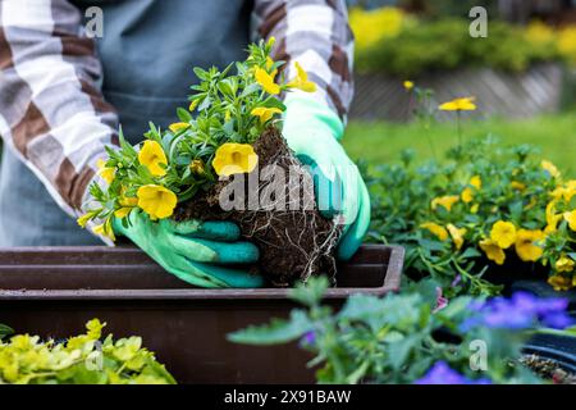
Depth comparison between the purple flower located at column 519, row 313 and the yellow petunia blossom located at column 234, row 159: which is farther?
The yellow petunia blossom.
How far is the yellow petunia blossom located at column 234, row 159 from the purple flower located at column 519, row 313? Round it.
1 foot.
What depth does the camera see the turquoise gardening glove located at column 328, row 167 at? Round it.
4 feet.
